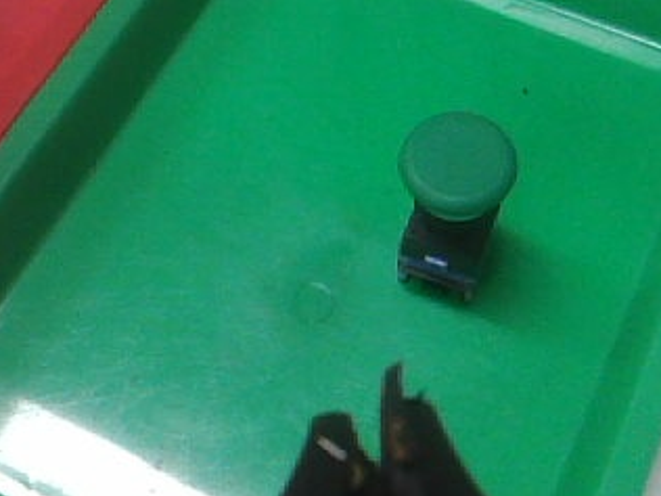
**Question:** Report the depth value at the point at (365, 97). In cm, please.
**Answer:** 43.2 cm

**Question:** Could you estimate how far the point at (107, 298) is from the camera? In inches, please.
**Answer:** 15.6 in

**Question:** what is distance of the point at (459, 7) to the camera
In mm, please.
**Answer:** 452 mm

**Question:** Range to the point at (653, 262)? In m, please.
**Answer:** 0.390 m

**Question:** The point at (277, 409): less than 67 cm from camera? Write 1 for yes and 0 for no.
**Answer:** 1

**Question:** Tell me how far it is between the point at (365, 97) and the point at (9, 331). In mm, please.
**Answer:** 169 mm

